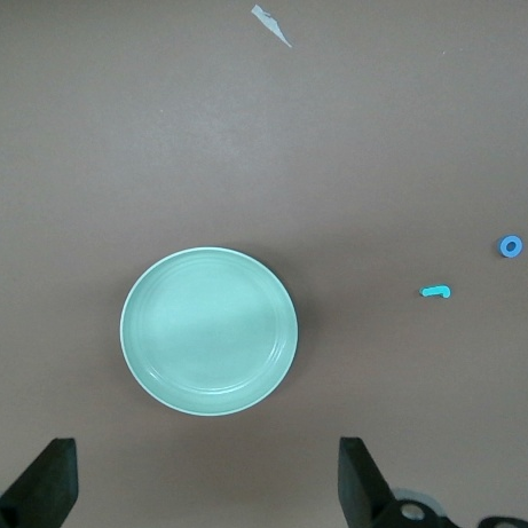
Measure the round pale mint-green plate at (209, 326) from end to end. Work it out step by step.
True span ≈ 19.8 cm
Edge pixels: (120, 331), (297, 331)
Span in the image = 297 - 120 = 177 px
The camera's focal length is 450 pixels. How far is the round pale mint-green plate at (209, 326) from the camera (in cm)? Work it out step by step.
Distance = focal length · true span / span in the image = 450 · 19.8 / 177 = 50.3 cm
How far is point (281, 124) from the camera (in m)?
0.477
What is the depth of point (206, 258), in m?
0.498
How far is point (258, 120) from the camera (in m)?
0.476
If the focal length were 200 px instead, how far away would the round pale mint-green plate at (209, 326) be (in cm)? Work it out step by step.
Distance = focal length · true span / span in the image = 200 · 19.8 / 177 = 22.4 cm
